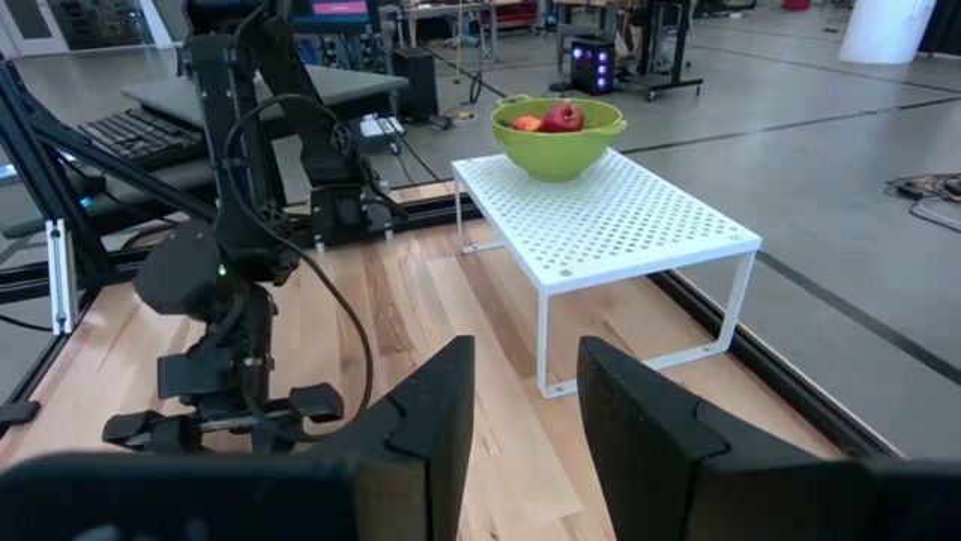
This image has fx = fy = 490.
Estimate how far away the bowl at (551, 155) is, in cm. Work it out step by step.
Actual span ~ 12.5 cm
Edge pixels: (496, 135), (610, 142)
Span in pixels = sqrt((610 - 496)**2 + (142 - 135)**2) = 114 px
Distance = focal length * actual span / span in pixels = 490 * 12.5 / 114 = 53.7 cm
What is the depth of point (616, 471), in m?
0.082
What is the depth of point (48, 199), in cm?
61.1
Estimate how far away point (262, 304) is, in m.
0.430
